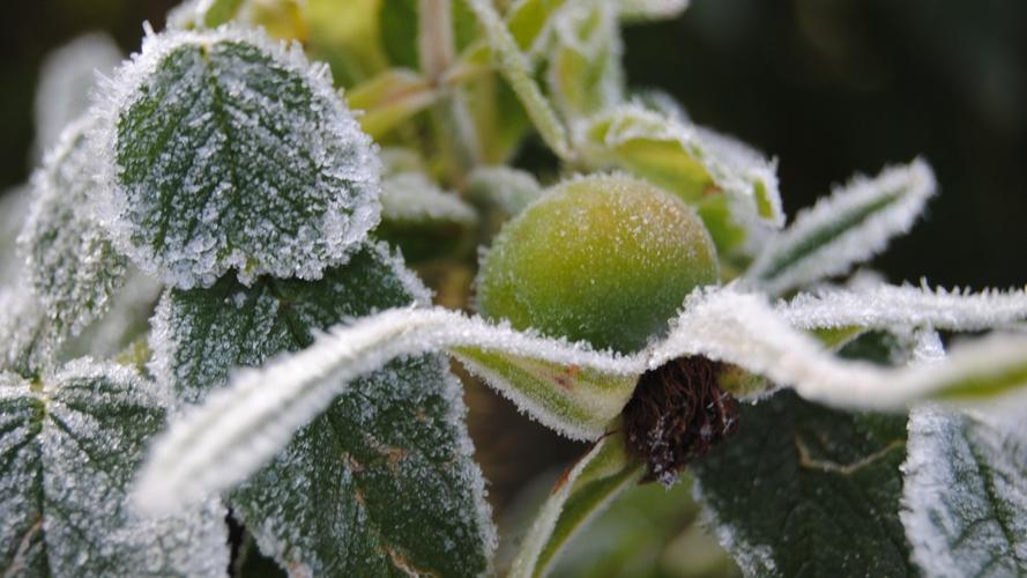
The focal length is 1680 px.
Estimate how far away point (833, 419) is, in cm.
16.3
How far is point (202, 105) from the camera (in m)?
0.139
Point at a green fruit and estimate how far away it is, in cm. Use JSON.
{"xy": [597, 264], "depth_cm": 14.4}
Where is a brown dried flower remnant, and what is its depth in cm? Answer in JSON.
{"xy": [678, 415], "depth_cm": 14.3}
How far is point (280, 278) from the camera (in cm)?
14.3
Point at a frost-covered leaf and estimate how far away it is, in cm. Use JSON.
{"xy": [355, 356], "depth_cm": 12.1}
